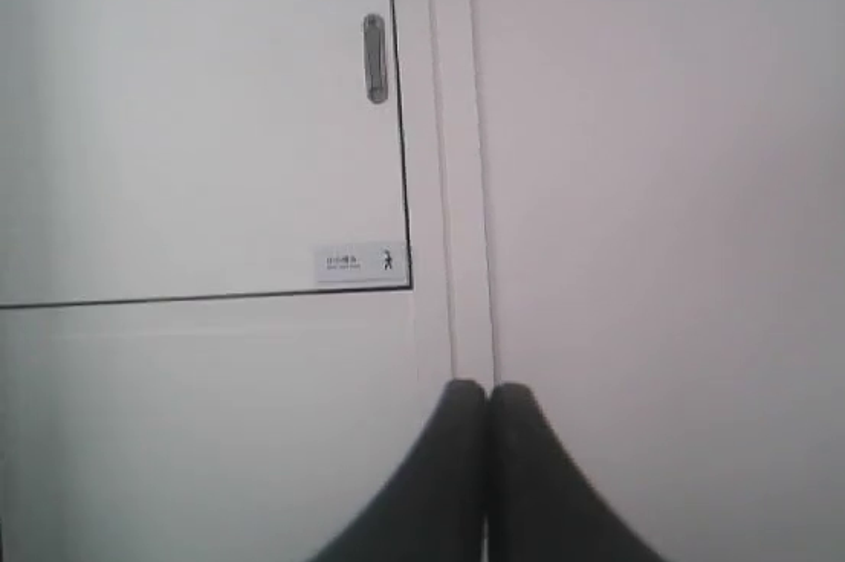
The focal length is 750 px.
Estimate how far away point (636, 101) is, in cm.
107.9
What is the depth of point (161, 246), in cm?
125.4
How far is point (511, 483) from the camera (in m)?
0.09
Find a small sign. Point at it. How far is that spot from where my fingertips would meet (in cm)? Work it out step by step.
Where the fingertips would meet: pixel (483, 437), depth ≈ 12.0 cm
Small sign: pixel (361, 263), depth ≈ 119.1 cm
Forward = object depth - fingertip depth = 119.1 - 12.0 = 107.1 cm
Right of the fingertips ≈ -19.9 cm
Down from the fingertips ≈ 0.8 cm
Total distance = sqrt(forward^2 + right^2 + down^2) = sqrt(107.1^2 + (-19.9)^2 + 0.8^2) = 108.9 cm
